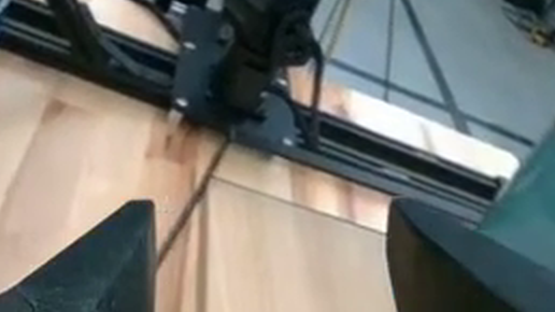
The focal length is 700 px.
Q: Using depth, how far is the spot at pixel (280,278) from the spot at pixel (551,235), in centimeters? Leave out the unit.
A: 11.8
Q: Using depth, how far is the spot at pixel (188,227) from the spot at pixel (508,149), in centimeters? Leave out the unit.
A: 273.7
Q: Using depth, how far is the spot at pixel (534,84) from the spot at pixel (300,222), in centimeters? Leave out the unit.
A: 373.2
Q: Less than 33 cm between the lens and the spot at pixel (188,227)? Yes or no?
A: no
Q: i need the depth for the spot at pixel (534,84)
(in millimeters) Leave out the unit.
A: 3833
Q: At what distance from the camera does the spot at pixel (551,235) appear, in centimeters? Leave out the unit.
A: 30.1
